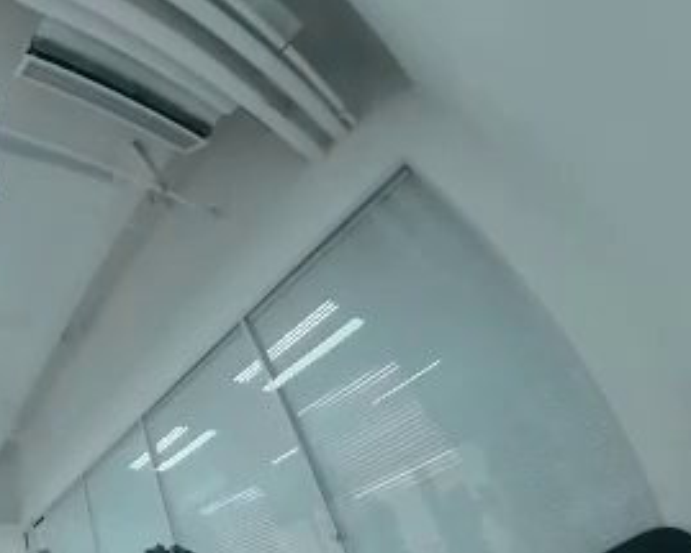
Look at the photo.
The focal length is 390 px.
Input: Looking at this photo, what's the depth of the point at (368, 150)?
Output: About 200.9 centimeters from the camera.
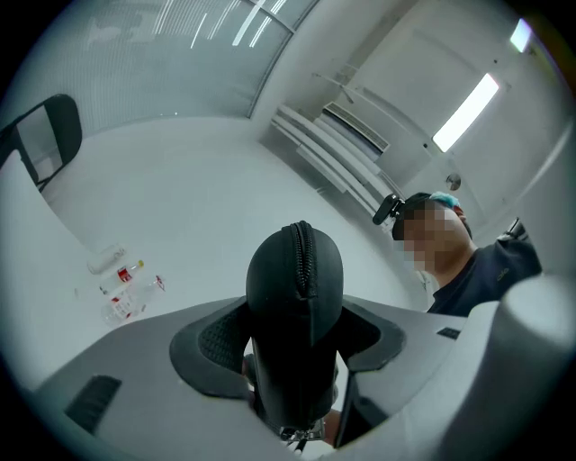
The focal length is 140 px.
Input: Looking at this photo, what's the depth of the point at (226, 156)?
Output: About 119.1 centimeters from the camera.
